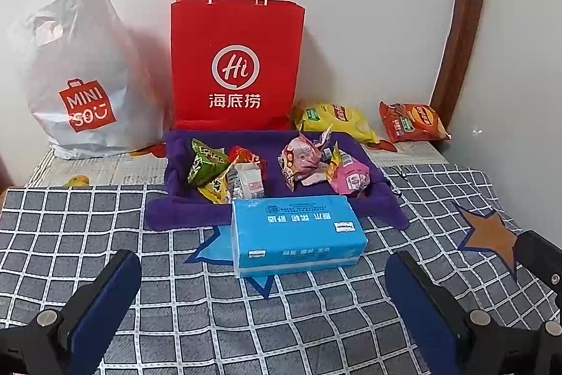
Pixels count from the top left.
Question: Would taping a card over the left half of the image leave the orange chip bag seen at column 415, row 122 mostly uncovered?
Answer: Yes

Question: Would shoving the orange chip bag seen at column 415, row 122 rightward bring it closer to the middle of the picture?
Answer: No

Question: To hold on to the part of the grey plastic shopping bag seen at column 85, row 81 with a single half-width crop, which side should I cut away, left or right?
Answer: Right

